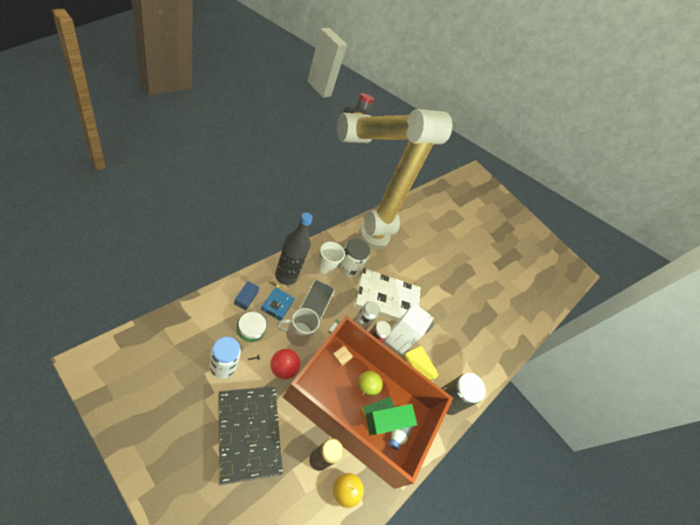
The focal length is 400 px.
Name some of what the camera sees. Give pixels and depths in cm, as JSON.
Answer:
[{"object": "block", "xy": [246, 296], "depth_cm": 119.4}, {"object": "mug", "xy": [304, 324], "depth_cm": 123.4}, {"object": "can", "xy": [251, 326], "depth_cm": 114.2}, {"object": "cup", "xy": [332, 255], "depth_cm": 137.6}]

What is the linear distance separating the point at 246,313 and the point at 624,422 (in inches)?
71.00

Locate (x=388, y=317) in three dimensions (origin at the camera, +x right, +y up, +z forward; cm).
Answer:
(13.1, -18.4, 134.2)

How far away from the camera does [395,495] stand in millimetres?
1045

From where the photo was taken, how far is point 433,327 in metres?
1.39

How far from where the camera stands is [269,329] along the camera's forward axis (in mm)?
1193

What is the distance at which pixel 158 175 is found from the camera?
227.7cm

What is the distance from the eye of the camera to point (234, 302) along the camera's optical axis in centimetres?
119.0

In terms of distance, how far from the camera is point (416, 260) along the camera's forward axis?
1.54 m

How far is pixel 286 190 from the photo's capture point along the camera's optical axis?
2524mm

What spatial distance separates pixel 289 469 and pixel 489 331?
84.6 centimetres

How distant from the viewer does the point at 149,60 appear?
2432mm

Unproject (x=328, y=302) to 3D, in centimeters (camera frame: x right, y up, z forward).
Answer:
(-7.0, -13.0, 130.0)

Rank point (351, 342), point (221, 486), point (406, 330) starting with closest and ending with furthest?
1. point (221, 486)
2. point (406, 330)
3. point (351, 342)

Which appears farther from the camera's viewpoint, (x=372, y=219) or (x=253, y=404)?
(x=372, y=219)

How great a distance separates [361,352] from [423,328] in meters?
0.22

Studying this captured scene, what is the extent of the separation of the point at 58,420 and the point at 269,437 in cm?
103.5

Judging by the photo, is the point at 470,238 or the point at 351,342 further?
the point at 470,238
